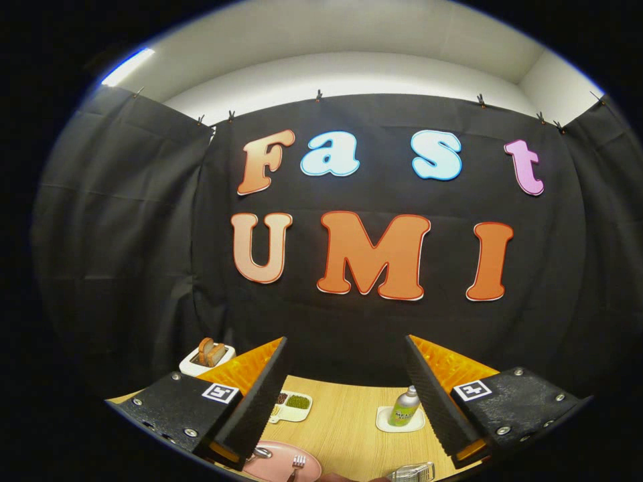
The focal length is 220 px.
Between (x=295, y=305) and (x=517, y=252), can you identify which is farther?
(x=295, y=305)

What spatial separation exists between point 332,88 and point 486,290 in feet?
3.801

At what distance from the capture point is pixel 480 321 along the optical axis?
1.800 ft

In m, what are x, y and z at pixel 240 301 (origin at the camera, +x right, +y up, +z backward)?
(-0.359, -0.296, -0.882)

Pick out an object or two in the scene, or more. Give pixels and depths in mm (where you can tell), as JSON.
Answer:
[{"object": "white toaster", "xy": [191, 364], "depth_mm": 432}, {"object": "white divided dish", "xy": [292, 405], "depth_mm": 464}, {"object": "wire cutlery holder", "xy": [412, 472]}, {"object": "green bottle", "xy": [406, 406], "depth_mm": 324}, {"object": "table", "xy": [349, 415]}, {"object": "pink plate", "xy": [278, 462]}]

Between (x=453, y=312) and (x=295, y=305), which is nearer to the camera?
(x=453, y=312)

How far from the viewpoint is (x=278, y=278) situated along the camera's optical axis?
0.806 meters

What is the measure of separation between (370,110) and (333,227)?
1.856 feet

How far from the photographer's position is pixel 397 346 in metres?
0.637

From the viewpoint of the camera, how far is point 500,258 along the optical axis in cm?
53.7

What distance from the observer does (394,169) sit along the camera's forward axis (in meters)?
0.673

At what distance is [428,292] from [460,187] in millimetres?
411

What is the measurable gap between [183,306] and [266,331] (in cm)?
43.5

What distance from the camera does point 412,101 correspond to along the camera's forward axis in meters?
0.656

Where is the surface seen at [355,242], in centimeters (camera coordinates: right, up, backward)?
(11.1, -0.3, -70.2)

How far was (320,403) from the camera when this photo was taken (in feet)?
1.625

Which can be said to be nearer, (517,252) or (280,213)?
(517,252)

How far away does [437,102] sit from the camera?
2.027 feet
